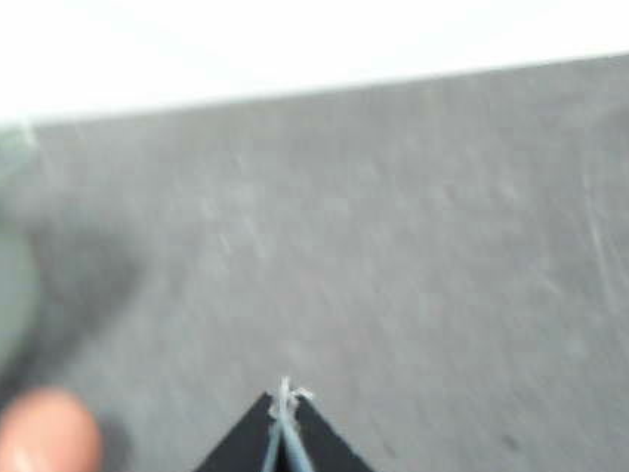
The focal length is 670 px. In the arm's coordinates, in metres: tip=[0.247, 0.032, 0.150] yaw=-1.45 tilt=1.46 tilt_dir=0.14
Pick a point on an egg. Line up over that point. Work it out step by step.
Egg: at (45, 456)
Going straight down, the gripper lands: below the image
Gap right in the image ≈ -0.115 m
Gap up in the image ≈ 0.104 m
Image right, in the arm's axes = (cos(yaw), sin(yaw)) = (cos(-1.45), sin(-1.45)) = (0.121, -0.993)
Image up, in the arm's axes = (-sin(yaw), cos(yaw)) = (0.993, 0.121)
Move = gap right × image right + gap up × image up = -0.115 × (0.121, -0.993) + 0.104 × (0.993, 0.121) = (0.089, 0.127) m
Target = tip + move = (0.247, 0.032) + (0.089, 0.127) = (0.336, 0.159) m
Distance to move = √(0.089² + 0.127²) = 0.155 m
Lined up already (within 0.02 m)? 0.155 ≥ 0.02, so no
